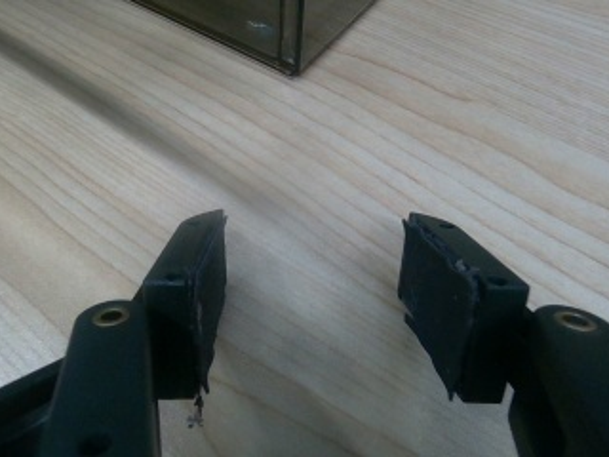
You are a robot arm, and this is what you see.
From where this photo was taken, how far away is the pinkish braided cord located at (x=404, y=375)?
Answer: no pinkish braided cord visible
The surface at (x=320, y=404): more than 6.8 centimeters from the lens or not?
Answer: yes
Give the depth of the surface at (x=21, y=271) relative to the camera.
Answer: approximately 10.7 centimeters
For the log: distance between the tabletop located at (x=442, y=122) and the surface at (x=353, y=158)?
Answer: approximately 3.6 centimeters
